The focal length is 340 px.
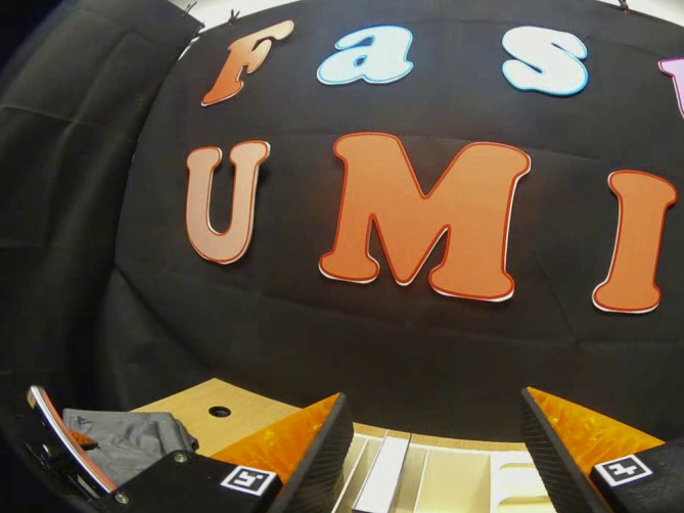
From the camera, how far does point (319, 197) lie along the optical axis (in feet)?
2.00

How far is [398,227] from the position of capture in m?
0.55

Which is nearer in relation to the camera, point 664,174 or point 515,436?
point 664,174

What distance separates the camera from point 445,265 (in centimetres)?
52.0

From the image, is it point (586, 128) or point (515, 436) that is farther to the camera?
point (515, 436)

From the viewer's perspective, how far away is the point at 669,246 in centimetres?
35.4

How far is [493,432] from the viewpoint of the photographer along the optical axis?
0.53 meters

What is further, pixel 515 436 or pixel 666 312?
pixel 515 436

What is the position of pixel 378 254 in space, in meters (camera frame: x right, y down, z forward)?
(0.064, -0.003, 0.565)

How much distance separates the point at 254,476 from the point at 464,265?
0.49 meters

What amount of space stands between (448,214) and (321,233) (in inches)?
9.39

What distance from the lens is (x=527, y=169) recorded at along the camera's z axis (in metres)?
0.46

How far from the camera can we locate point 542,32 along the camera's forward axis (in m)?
0.43

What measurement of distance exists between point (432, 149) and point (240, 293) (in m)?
0.53

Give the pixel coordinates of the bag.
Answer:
(130, 438)

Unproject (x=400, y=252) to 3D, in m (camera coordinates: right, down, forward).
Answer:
(0.099, -0.007, 0.549)

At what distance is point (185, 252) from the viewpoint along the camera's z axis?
0.79m

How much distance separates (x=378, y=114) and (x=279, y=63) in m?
0.35
